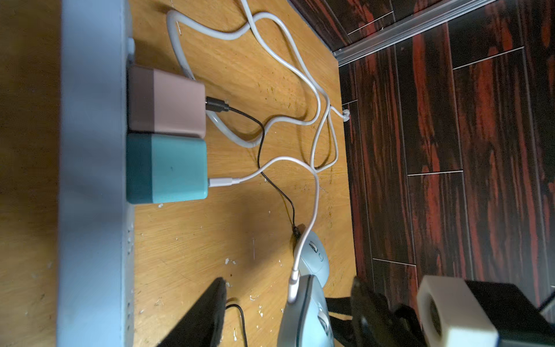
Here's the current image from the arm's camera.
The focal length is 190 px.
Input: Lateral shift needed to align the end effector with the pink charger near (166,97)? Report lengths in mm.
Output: Something like 78 millimetres left.
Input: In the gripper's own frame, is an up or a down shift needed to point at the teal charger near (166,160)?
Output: Move the gripper up.
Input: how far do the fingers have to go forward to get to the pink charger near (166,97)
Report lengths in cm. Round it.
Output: Estimated 7 centimetres.
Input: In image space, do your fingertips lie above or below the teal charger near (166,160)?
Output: The fingertips appear below the teal charger near (166,160) in the frame.
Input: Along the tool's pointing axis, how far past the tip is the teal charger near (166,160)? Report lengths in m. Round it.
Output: Still 0.05 metres.
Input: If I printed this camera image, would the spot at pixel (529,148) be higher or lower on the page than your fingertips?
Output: The spot at pixel (529,148) is higher in the camera image.
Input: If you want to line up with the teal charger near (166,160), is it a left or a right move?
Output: Hmm, left.
